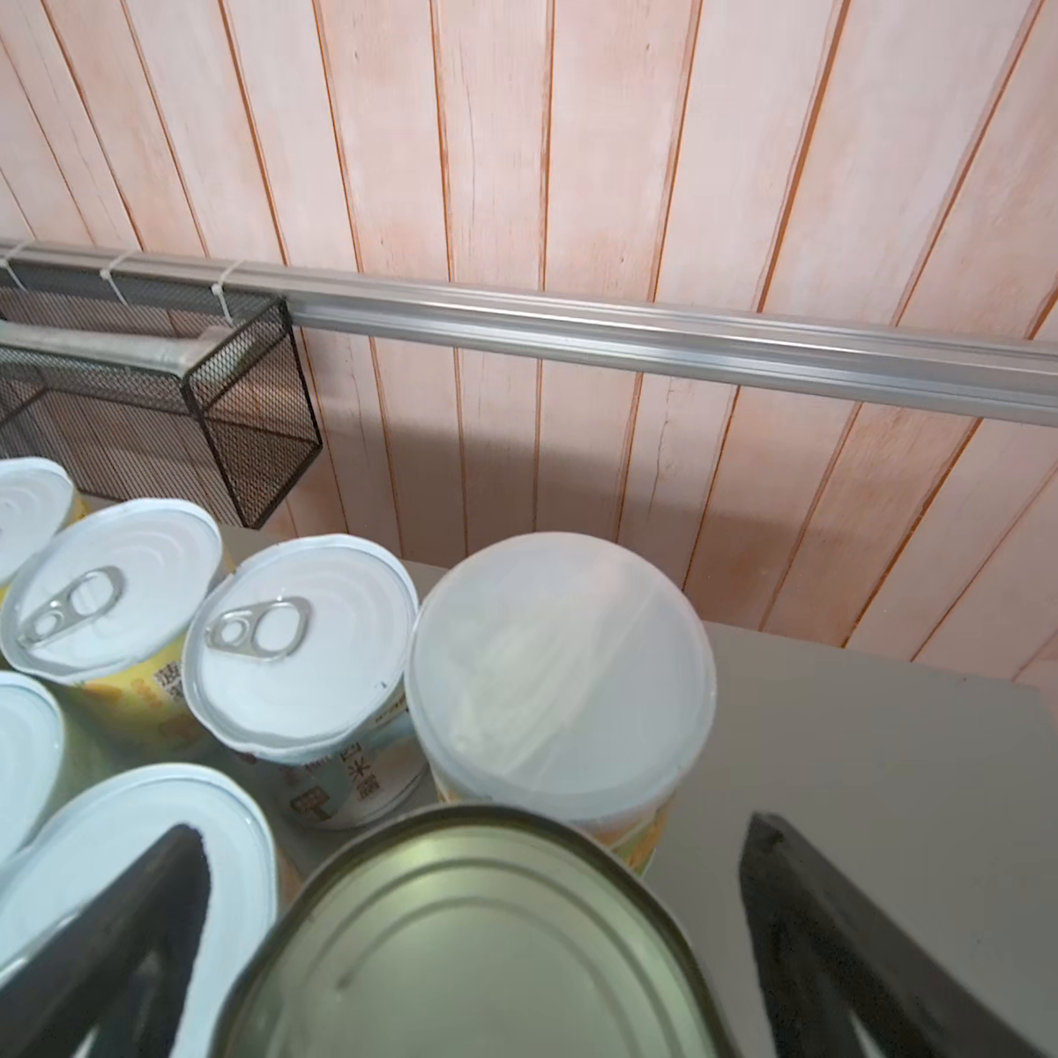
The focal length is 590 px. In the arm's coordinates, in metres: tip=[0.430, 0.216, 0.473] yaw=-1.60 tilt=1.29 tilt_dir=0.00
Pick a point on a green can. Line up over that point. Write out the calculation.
Green can: at (472, 935)
Where the gripper would land: (457, 862)
Offset right in the picture ~ 0.002 m
Offset up in the picture ~ -0.009 m
Picture right, in the arm's axes = (cos(yaw), sin(yaw)) = (cos(-1.60), sin(-1.60)) = (-0.029, -1.000)
Picture up, in the arm's axes = (-sin(yaw), cos(yaw)) = (1.000, -0.029)
Move = offset right * picture right + offset up * picture up = 0.002 * (-0.029, -1.000) + (-0.009) * (1.000, -0.029) = (-0.009, -0.002) m
Target = tip + move = (0.430, 0.216) + (-0.009, -0.002) = (0.421, 0.214) m
Length of the move = sqrt((-0.009)**2 + (-0.002)**2) = 0.009 m
Lined up before moving (within 0.02 m)? 0.009 < 0.02, so yes
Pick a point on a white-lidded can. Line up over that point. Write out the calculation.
White-lidded can: at (295, 655)
Where the gripper would land: (457, 862)
Offset right in the picture ~ -0.054 m
Offset up in the picture ~ 0.073 m
Picture right, in the arm's axes = (cos(yaw), sin(yaw)) = (cos(-1.60), sin(-1.60)) = (-0.029, -1.000)
Picture up, in the arm's axes = (-sin(yaw), cos(yaw)) = (1.000, -0.029)
Move = offset right * picture right + offset up * picture up = -0.054 * (-0.029, -1.000) + 0.073 * (1.000, -0.029) = (0.075, 0.052) m
Target = tip + move = (0.430, 0.216) + (0.075, 0.052) = (0.505, 0.268) m
Length of the move = sqrt(0.075**2 + 0.052**2) = 0.091 m
Lined up before moving (within 0.02 m)? 0.091 >= 0.02, so no
